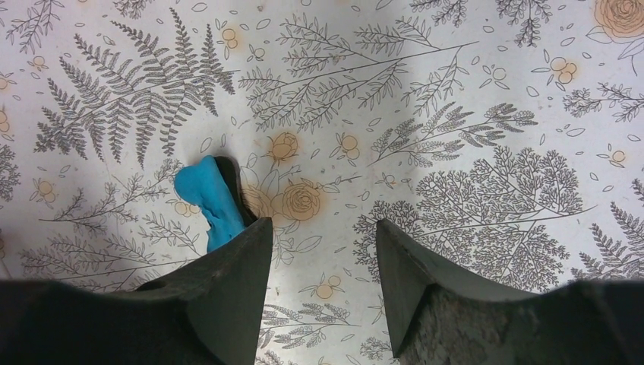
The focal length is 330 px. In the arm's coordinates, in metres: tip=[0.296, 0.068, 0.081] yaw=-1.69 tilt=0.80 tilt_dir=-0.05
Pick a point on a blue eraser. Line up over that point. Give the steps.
Blue eraser: pixel (200, 185)
Going straight down, the gripper lands at: (332, 201)
Offset right in the image: about -0.084 m
Offset up in the image: about 0.012 m
Image right, in the arm's axes = (cos(yaw), sin(yaw)) = (cos(-1.69), sin(-1.69)) = (-0.119, -0.993)
Image up, in the arm's axes = (-sin(yaw), cos(yaw)) = (0.993, -0.119)
Move = offset right * image right + offset up * image up = -0.084 * (-0.119, -0.993) + 0.012 * (0.993, -0.119) = (0.022, 0.082) m
New position = tip + move = (0.296, 0.068) + (0.022, 0.082) = (0.318, 0.150) m
Length of the move = sqrt(0.022^2 + 0.082^2) = 0.085 m
Lined up to begin with (within 0.02 m)? 0.085 >= 0.02, so no
